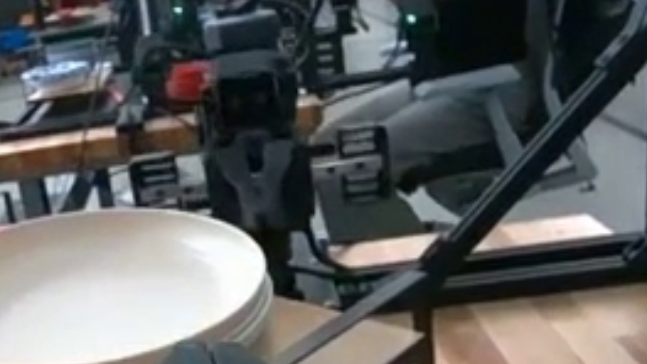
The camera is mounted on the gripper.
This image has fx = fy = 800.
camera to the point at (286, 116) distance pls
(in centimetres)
60.3

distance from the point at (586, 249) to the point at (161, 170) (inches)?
17.0

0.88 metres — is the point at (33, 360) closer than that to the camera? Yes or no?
yes

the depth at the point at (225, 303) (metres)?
0.412

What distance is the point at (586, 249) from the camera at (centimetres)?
81.6

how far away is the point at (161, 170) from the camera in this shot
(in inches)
23.4

